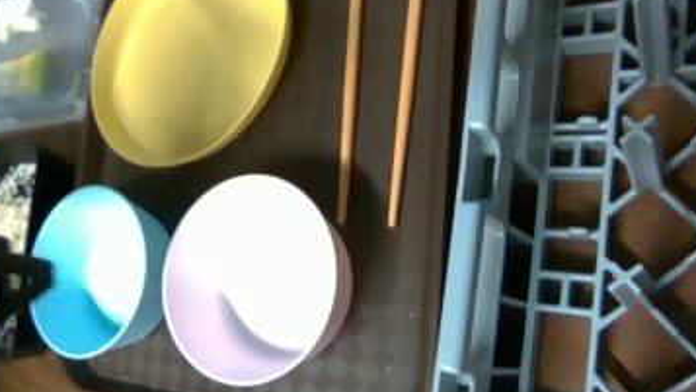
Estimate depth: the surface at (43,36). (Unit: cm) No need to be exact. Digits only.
49
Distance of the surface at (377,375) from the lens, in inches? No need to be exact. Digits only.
14
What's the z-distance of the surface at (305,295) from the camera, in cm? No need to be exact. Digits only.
37
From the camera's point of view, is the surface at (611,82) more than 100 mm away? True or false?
true
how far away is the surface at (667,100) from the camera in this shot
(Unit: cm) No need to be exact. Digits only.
32
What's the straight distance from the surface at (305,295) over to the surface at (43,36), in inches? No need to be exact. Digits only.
12
